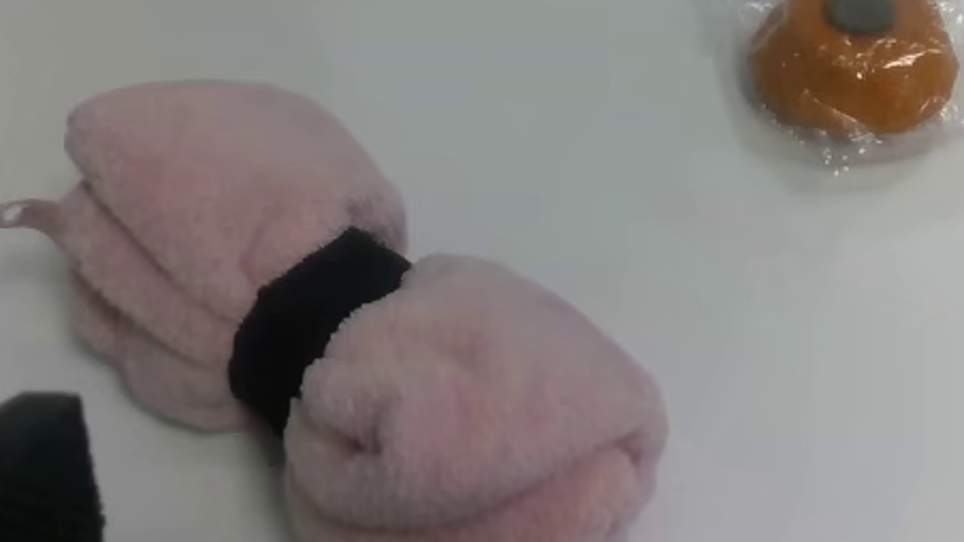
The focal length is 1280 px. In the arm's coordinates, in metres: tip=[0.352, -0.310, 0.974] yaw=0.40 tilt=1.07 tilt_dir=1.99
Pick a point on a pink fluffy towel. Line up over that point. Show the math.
Pink fluffy towel: pixel (335, 376)
Spot straight below the gripper: below the image
Error right in the image ≈ -0.075 m
Error up in the image ≈ 0.103 m
Image right, in the arm's axes = (cos(yaw), sin(yaw)) = (cos(0.40), sin(0.40)) = (0.921, 0.389)
Image up, in the arm's axes = (-sin(yaw), cos(yaw)) = (-0.389, 0.921)
Move = error right × image right + error up × image up = -0.075 × (0.921, 0.389) + 0.103 × (-0.389, 0.921) = (-0.109, 0.066) m
Goal = tip + move = (0.352, -0.310) + (-0.109, 0.066) = (0.243, -0.244) m
Length of the move = √((-0.109)² + 0.066²) = 0.127 m
Lined up to begin with (within 0.02 m)? 0.127 ≥ 0.02, so no
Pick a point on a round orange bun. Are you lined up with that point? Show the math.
Round orange bun: pixel (856, 56)
Spot straight below the gripper: below the image
Error right in the image ≈ 0.071 m
Error up in the image ≈ 0.242 m
Image right, in the arm's axes = (cos(yaw), sin(yaw)) = (cos(0.40), sin(0.40)) = (0.921, 0.389)
Image up, in the arm's axes = (-sin(yaw), cos(yaw)) = (-0.389, 0.921)
Move = error right × image right + error up × image up = 0.071 × (0.921, 0.389) + 0.242 × (-0.389, 0.921) = (-0.029, 0.251) m
Goal = tip + move = (0.352, -0.310) + (-0.029, 0.251) = (0.323, -0.059) m
Length of the move = √((-0.029)² + 0.251²) = 0.253 m
Lined up (within 0.02 m)? 0.253 ≥ 0.02, so no
